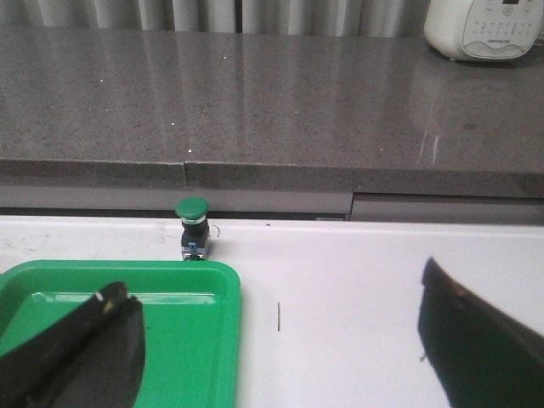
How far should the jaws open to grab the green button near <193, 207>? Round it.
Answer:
0.04 m
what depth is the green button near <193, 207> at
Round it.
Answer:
0.49 m
